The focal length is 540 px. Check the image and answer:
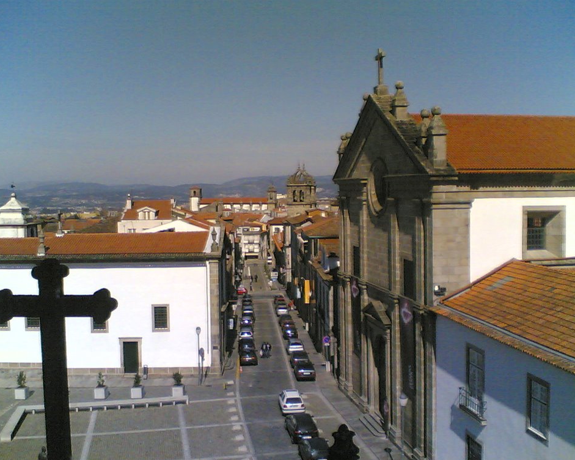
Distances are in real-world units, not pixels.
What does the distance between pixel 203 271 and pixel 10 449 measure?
51.8 ft

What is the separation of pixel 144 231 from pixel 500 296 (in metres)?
40.3

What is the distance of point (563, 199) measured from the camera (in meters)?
23.7

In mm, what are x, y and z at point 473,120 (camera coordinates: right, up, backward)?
(9547, 5588, -27578)

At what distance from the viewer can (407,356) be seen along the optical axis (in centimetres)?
2435

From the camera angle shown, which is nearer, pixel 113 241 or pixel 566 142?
pixel 566 142

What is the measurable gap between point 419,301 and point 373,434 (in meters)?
8.48

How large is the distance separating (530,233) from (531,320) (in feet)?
25.7

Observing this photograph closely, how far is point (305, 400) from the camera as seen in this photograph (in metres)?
32.6

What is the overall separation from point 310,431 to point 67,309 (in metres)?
22.3

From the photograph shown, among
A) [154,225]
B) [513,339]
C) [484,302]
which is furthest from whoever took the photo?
[154,225]

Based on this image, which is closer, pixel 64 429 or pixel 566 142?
pixel 64 429

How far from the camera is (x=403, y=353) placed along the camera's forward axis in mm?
24807

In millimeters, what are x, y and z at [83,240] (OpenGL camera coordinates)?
(-15245, -755, -39866)

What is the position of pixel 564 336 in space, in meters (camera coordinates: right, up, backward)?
(7.87, -3.03, -15.30)

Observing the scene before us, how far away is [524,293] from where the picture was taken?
19076 millimetres

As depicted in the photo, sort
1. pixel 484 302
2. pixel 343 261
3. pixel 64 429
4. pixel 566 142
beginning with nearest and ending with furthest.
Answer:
pixel 64 429 < pixel 484 302 < pixel 566 142 < pixel 343 261

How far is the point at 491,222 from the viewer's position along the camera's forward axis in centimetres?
2266

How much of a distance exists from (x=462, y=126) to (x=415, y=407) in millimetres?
13661

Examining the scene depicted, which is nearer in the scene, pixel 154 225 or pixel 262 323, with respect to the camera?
pixel 262 323

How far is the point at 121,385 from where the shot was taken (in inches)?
1401

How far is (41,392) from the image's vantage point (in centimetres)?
3541

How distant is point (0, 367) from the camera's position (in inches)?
1487
